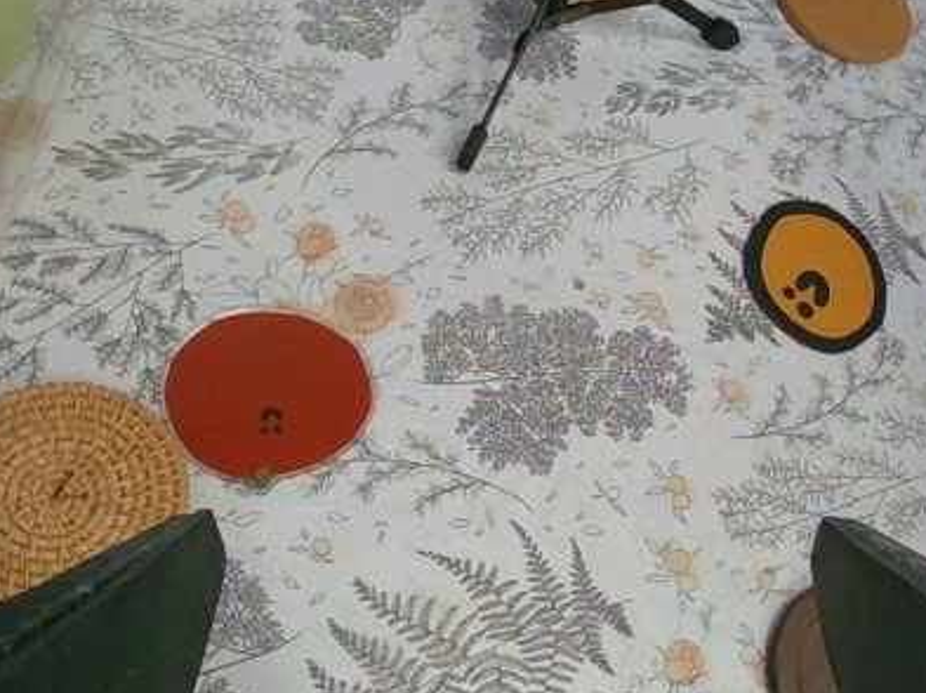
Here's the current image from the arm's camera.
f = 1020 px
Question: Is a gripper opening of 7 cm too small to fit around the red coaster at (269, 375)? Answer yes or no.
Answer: Yes

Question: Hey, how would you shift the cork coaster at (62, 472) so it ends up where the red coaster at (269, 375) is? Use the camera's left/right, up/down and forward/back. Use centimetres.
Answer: 7.2 to the right, 3.9 up, 3.9 forward

